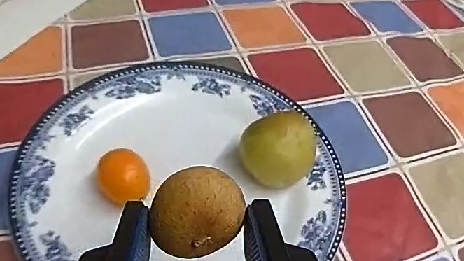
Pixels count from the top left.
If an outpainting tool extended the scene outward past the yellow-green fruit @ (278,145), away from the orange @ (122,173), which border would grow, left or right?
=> right
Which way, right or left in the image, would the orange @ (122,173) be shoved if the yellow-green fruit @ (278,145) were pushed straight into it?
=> left
